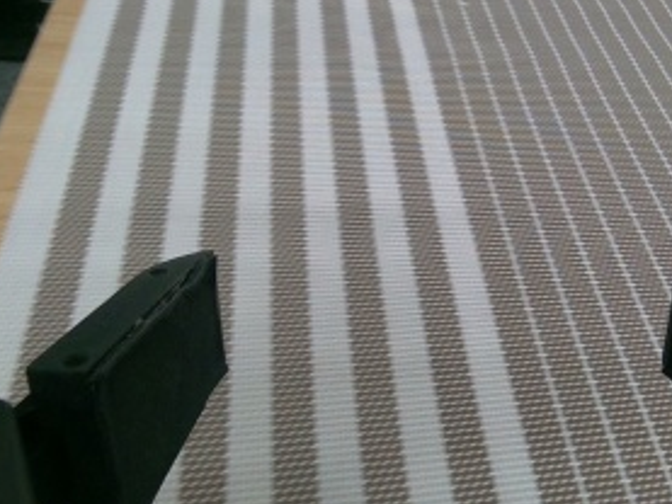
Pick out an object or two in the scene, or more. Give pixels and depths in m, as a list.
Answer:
- mat (394, 199): 0.186 m

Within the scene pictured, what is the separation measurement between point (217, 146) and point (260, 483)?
11.9cm

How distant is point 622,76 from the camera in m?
0.228

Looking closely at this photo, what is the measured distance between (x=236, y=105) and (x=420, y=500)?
157 millimetres

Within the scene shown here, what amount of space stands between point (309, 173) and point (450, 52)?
0.097 m

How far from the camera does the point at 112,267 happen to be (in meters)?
0.171

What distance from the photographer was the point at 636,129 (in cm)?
20.8

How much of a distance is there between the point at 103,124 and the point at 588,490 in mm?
202

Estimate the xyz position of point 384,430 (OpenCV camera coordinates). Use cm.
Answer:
(1.3, 4.8, 14.2)

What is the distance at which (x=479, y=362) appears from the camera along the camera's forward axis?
0.152 meters

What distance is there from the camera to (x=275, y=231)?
17.8cm

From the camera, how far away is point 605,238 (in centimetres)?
17.7

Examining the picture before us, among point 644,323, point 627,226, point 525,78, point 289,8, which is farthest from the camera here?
point 289,8

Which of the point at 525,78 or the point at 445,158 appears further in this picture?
the point at 525,78

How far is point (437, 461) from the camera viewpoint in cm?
13.7

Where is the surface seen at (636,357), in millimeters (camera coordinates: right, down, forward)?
(93, 33, 152)

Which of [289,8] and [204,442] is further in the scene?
[289,8]

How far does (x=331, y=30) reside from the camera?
0.790 ft
